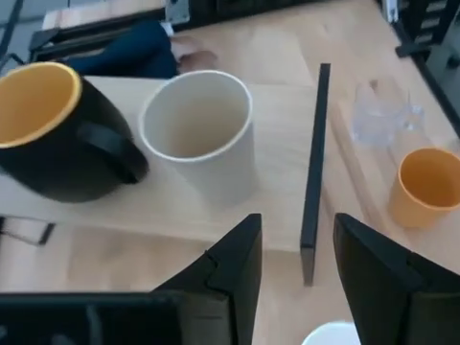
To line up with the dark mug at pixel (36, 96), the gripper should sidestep left.
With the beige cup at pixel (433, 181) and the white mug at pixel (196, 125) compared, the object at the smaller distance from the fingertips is the white mug.
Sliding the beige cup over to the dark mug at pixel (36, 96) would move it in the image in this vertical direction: up.
